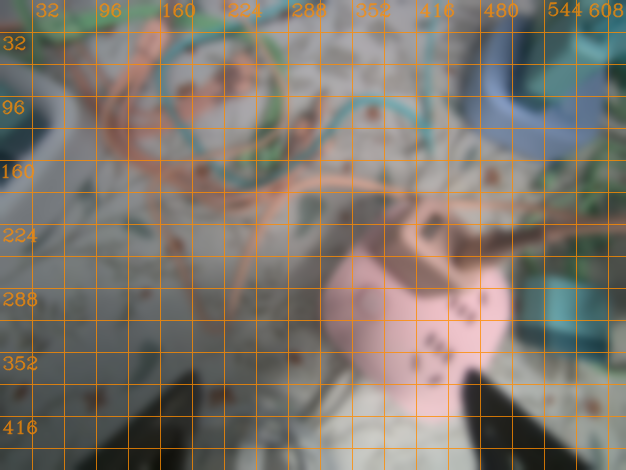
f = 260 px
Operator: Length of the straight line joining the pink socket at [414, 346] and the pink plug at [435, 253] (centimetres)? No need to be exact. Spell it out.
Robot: six centimetres
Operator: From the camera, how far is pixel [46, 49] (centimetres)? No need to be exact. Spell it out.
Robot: twenty centimetres
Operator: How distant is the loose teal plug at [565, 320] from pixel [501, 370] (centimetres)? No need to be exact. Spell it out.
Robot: five centimetres
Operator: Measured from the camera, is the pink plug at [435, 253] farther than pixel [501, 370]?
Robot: no
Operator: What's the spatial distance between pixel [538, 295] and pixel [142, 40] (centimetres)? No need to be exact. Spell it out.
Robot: thirty-one centimetres
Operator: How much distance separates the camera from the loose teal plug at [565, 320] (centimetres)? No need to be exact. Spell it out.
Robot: fifteen centimetres
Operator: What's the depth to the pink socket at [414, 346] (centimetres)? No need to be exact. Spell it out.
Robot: fourteen centimetres
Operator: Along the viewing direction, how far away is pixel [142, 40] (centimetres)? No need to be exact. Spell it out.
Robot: eighteen centimetres
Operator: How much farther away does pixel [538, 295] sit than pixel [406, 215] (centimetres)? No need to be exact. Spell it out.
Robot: five centimetres
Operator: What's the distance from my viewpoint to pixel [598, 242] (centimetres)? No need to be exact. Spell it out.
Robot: nineteen centimetres
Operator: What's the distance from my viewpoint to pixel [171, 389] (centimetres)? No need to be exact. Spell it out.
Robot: nine centimetres
